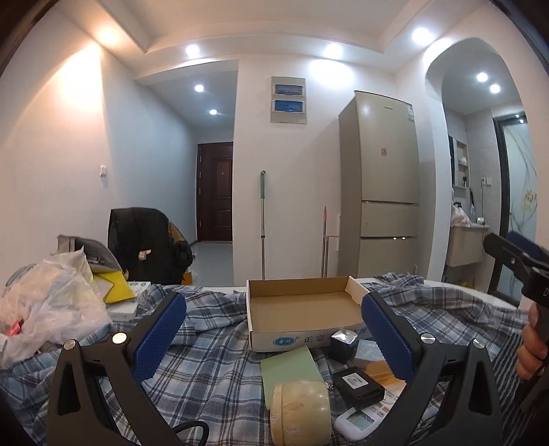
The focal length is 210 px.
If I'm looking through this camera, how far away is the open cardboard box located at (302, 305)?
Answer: 16.1 in.
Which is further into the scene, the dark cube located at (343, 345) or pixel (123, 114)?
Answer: Pixel (123, 114).
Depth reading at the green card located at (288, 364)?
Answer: 9.3 in.
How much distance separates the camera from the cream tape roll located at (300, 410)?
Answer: 4.5 in.
